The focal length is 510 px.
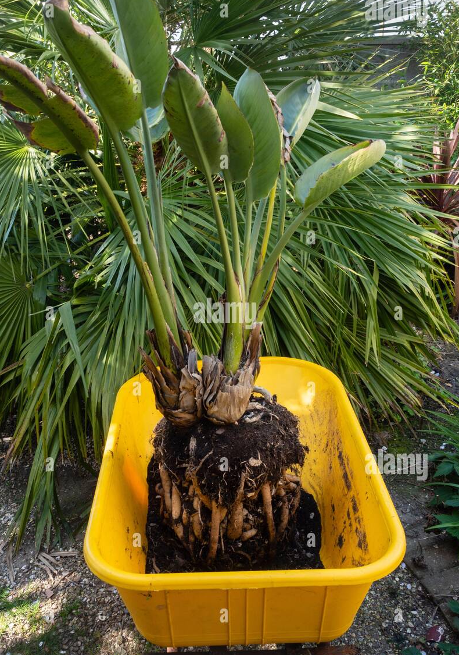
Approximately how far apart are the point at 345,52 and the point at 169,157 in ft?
2.36

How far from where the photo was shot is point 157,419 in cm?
136

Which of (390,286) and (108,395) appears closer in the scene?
(108,395)

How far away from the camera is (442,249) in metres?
2.88

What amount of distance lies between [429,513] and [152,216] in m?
1.53

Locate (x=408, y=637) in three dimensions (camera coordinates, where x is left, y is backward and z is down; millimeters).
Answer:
(-526, -1483, 909)

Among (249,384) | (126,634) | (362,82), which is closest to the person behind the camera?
(249,384)

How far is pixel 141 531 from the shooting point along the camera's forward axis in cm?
115

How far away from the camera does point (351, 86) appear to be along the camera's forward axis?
2.10 meters

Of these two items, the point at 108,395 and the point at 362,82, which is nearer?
the point at 108,395

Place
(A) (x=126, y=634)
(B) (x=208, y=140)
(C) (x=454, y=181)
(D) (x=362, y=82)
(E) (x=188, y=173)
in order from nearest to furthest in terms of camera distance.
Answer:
(B) (x=208, y=140) → (A) (x=126, y=634) → (E) (x=188, y=173) → (D) (x=362, y=82) → (C) (x=454, y=181)

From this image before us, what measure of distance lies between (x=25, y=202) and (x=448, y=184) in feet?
7.82

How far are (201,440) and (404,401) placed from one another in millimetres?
1428

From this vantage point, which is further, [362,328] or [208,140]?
[362,328]

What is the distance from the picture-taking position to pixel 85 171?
1997 mm

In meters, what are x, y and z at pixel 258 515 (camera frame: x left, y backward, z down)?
(-0.06, -1.08, 0.40)

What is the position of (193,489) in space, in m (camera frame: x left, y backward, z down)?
(0.07, -1.03, 0.33)

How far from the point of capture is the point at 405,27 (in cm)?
205

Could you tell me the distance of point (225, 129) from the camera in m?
0.91

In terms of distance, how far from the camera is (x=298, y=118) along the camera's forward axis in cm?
111

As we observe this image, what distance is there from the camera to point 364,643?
1480 millimetres

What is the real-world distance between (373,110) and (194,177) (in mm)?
803

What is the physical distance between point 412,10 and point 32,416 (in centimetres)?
232
